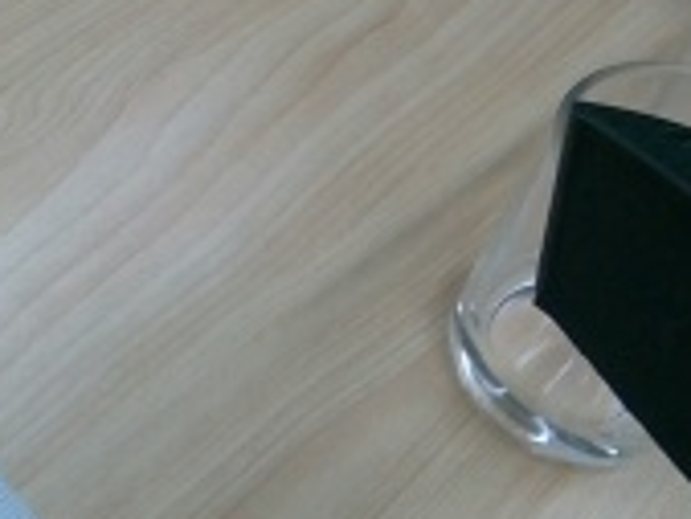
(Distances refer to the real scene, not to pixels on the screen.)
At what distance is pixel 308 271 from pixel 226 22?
0.370 ft

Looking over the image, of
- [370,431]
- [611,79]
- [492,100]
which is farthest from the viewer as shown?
[492,100]

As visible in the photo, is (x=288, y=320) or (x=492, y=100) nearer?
(x=288, y=320)

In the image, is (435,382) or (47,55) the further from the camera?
(47,55)

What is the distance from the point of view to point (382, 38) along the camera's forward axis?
34.0 centimetres

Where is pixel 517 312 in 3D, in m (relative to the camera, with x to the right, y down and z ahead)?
(0.041, 0.013, 0.238)

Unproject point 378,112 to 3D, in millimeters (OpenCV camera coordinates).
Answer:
(11, -52, 318)

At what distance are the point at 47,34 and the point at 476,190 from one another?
0.159 metres

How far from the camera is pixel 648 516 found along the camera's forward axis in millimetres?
255

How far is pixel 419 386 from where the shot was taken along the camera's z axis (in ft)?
0.850

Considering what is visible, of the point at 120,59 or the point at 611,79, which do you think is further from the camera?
the point at 120,59

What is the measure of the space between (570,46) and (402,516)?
208mm

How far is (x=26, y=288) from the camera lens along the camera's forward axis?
9.58 inches

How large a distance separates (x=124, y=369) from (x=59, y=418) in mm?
22

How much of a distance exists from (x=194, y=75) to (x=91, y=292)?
0.097m

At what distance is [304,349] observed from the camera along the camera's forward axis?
0.841 ft

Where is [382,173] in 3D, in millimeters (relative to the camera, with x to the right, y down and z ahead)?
(11, -29, 301)

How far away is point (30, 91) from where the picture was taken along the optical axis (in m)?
0.284

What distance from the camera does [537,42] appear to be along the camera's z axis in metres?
0.360

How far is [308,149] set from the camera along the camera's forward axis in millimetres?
300

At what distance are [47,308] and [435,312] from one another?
11.4 centimetres

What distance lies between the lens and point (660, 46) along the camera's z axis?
1.235 feet

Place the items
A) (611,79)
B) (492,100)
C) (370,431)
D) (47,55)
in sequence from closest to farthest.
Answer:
1. (611,79)
2. (370,431)
3. (47,55)
4. (492,100)
